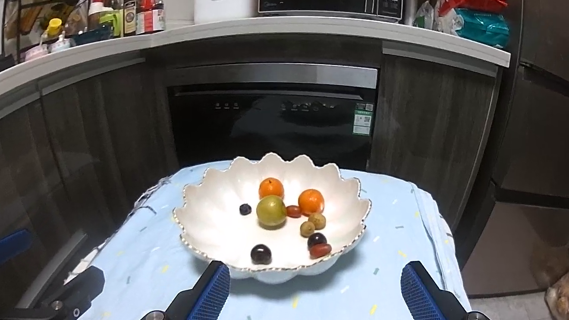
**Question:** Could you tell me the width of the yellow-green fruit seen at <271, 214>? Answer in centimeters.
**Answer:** Close to 4.6 centimeters.

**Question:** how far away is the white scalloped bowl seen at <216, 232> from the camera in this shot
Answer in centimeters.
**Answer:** I'd say 38.7 centimeters.

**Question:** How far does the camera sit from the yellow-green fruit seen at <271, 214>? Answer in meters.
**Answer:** About 0.394 meters.

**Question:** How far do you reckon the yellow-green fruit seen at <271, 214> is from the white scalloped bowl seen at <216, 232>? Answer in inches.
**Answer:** Around 3.6 inches.

